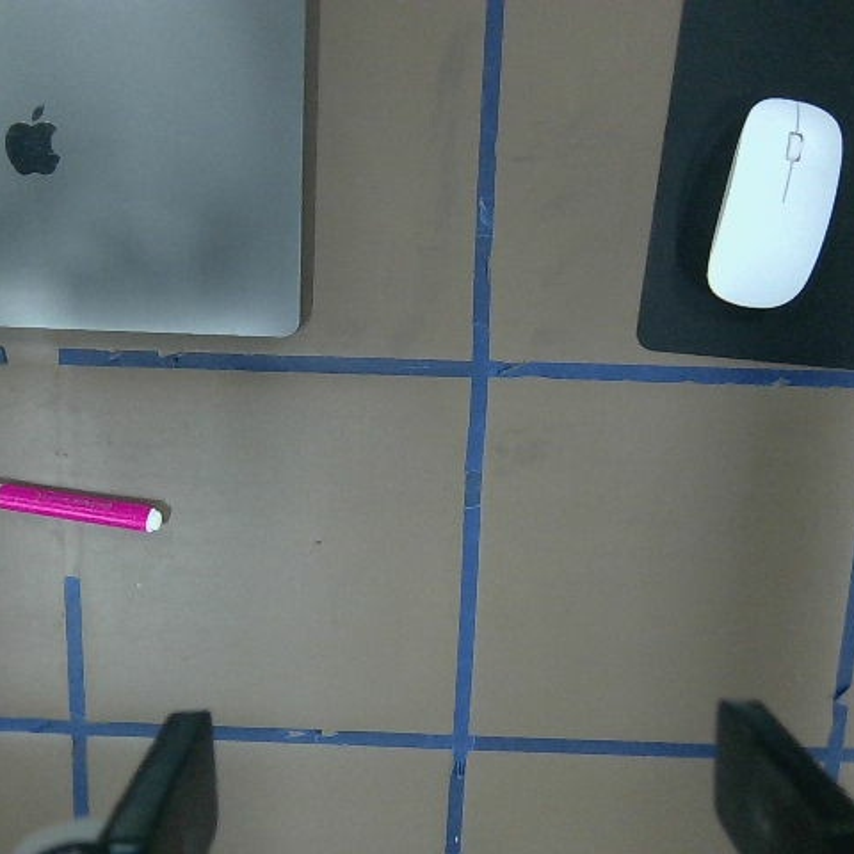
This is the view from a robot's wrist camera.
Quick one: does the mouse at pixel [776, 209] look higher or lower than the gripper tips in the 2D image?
higher
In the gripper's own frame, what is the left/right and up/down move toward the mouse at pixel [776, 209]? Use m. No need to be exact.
right 0.19, up 0.15
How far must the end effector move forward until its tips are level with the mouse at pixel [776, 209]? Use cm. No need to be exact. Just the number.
30
